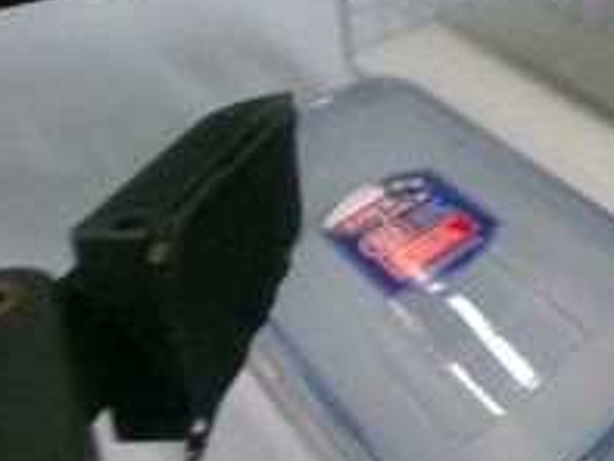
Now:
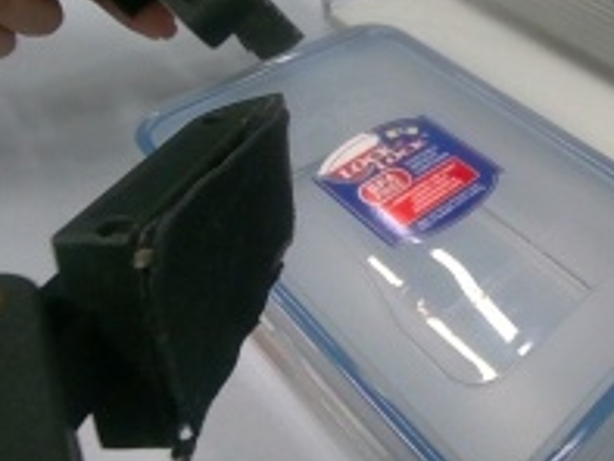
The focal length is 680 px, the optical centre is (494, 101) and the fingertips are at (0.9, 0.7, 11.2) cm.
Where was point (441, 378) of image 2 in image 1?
[432, 432]
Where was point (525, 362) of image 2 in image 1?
[518, 412]
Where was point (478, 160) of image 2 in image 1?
[479, 212]
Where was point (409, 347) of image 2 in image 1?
[403, 399]
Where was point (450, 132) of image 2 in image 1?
[453, 184]
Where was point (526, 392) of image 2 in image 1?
[516, 443]
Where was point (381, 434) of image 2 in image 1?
out of view
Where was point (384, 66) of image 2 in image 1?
[394, 118]
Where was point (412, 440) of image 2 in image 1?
out of view
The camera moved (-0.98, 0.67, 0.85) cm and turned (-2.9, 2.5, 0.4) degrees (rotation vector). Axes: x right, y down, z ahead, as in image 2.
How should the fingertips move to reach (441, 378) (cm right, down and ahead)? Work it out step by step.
Same point in image 1: (432, 432)
Lens distortion: small
Corrected for the turn = (432, 432) rotated by (2.9, -2.5, -0.4) degrees = (406, 392)
Shift in x = 406 - 441 = -35 px
Pixels from centre = 406 - 494 = -88 px
Depth = (focal length * move right - pixels from centre * move ahead) / shift = (680 * (-0.98) - (-88) * 0.85) / (-35) = (-666.4 - (-74.8)) / (-35) = -591.6 / (-35) = 16.9 cm
Right of the camera = (x - centre x) * depth / focal length = (441 - 494) * 16.9 / 680 = -1.3 cm
Down from the camera = (y - centre y) * depth / focal length = (378 - 101) * 16.9 / 680 = 6.9 cm
Offset = (right, down, depth) - fingertips = (-1.3, 6.9, 16.9) - (0.9, 0.7, 11.2) = (-2.2, 6.2, 5.7) cm
Between the fingers? no
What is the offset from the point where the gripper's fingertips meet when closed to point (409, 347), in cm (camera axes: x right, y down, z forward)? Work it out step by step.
Same point in image 1: (403, 399)
Lens distortion: small
Corrected for the turn = (403, 399) rotated by (2.9, -2.5, -0.4) degrees = (377, 361)
Shift in x = 377 - 409 = -32 px
Pixels from centre = 377 - 494 = -117 px
Depth = (focal length * move right - pixels from centre * move ahead) / shift = (680 * (-0.98) - (-117) * 0.85) / (-32) = (-666.4 - (-99.45)) / (-32) = -566.95 / (-32) = 17.7 cm
Right of the camera = (x - centre x) * depth / focal length = (409 - 494) * 17.7 / 680 = -2.2 cm
Down from the camera = (y - centre y) * depth / focal length = (347 - 101) * 17.7 / 680 = 6.4 cm
Offset = (right, down, depth) - fingertips = (-2.2, 6.4, 17.7) - (0.9, 0.7, 11.2) = (-3.1, 5.7, 6.5) cm
Between the fingers? no
